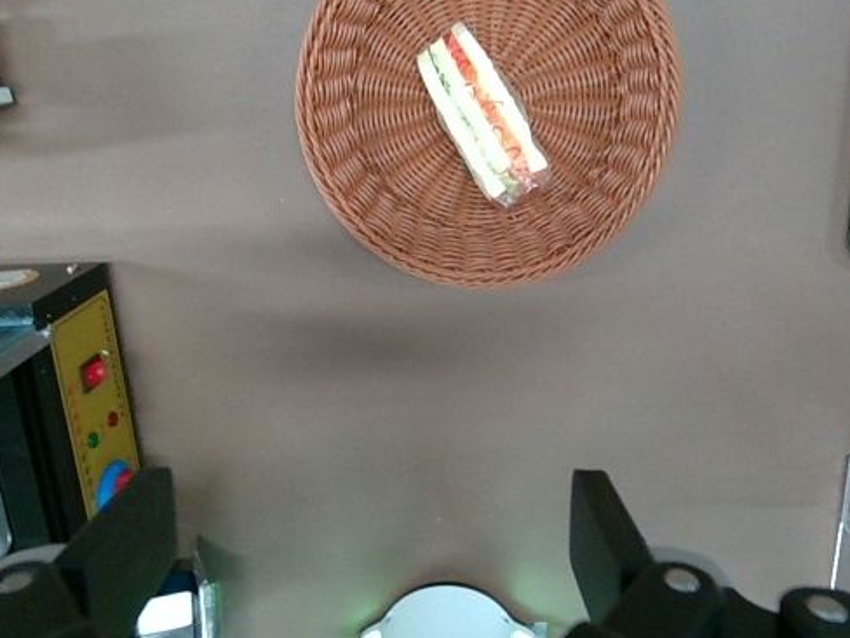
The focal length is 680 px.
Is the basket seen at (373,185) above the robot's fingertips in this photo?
yes
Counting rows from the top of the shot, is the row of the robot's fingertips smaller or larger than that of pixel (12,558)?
smaller
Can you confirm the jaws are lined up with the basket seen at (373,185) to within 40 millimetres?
no
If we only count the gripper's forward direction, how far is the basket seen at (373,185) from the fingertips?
42.8 centimetres
